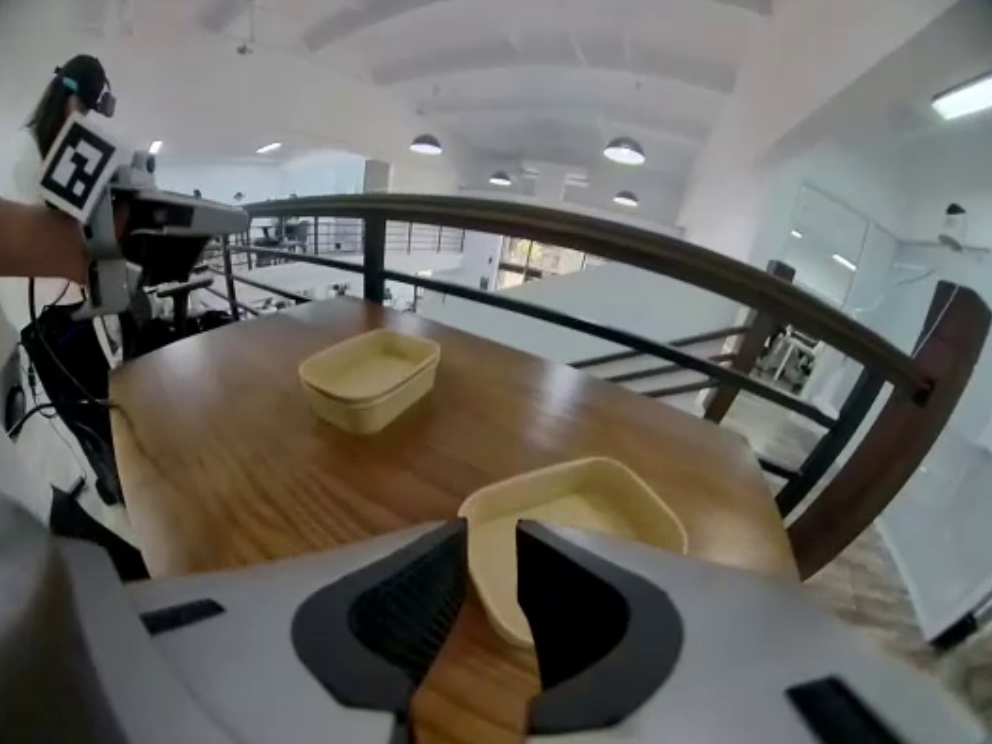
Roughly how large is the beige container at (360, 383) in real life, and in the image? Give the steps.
Real size ≈ 17.7 cm
Edge pixels: (311, 408), (439, 351)
Apparent size = √((439 - 311)² + (408 - 351)²) = 140 px
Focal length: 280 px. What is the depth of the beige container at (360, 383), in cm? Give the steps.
Depth = focal length × real size / apparent size = 280 × 17.7 / 140 = 35.4 cm
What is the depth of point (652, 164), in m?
4.145
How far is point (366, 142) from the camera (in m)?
3.917
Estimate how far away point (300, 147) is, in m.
3.610
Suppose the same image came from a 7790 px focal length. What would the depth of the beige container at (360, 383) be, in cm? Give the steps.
Depth = focal length × real size / apparent size = 7790 × 17.7 / 140 = 984.9 cm
